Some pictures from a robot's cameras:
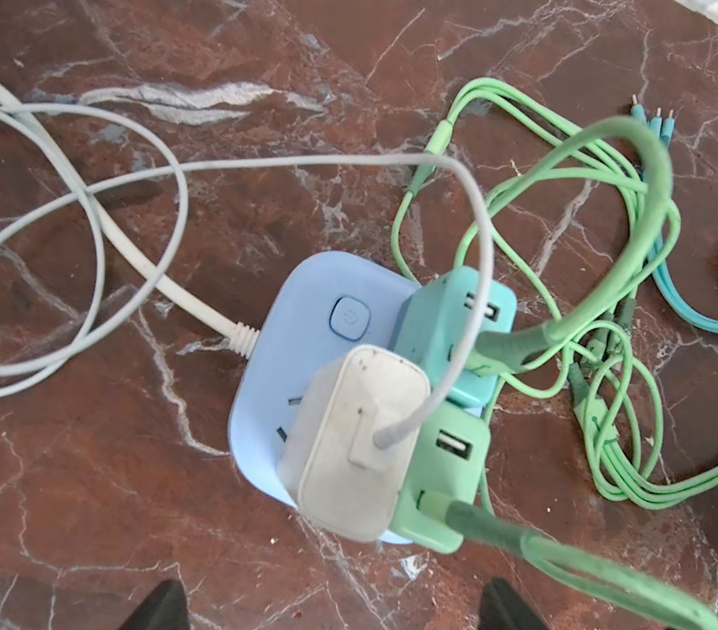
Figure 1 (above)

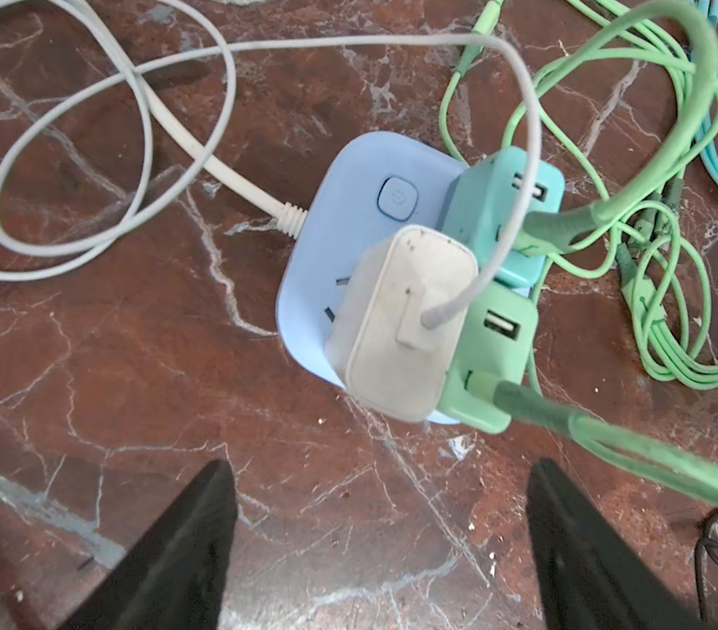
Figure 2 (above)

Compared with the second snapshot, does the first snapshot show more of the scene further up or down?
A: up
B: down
A
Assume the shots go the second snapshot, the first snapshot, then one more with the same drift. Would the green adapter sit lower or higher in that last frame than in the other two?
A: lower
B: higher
A
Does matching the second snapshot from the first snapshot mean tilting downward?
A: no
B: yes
B
